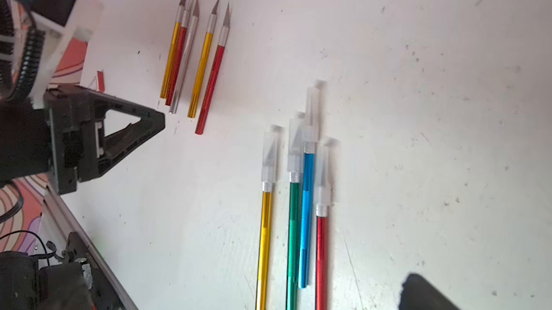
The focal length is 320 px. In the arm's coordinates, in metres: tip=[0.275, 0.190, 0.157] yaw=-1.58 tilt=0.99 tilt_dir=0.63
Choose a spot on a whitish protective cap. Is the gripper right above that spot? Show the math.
Whitish protective cap: at (296, 143)
Going straight down, the gripper lands at: (409, 248)
Offset right in the picture ≈ -0.080 m
Offset up in the picture ≈ 0.070 m
Picture right, in the arm's axes = (cos(yaw), sin(yaw)) = (cos(-1.58), sin(-1.58)) = (-0.009, -1.000)
Picture up, in the arm's axes = (-sin(yaw), cos(yaw)) = (1.000, -0.009)
Move = offset right × picture right + offset up × picture up = -0.080 × (-0.009, -1.000) + 0.070 × (1.000, -0.009) = (0.071, 0.079) m
New position = tip + move = (0.275, 0.190) + (0.071, 0.079) = (0.346, 0.269) m
Length of the move = √(0.071² + 0.079²) = 0.106 m
Lined up (within 0.02 m)? 0.106 ≥ 0.02, so no
